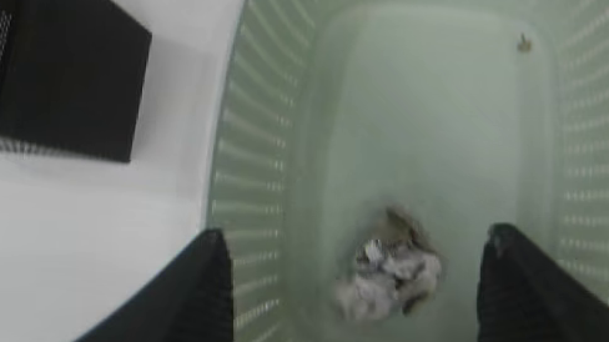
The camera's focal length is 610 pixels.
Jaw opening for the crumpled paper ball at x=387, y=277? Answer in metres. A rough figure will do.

0.04

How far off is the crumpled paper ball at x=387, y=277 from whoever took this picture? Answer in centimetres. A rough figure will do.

28

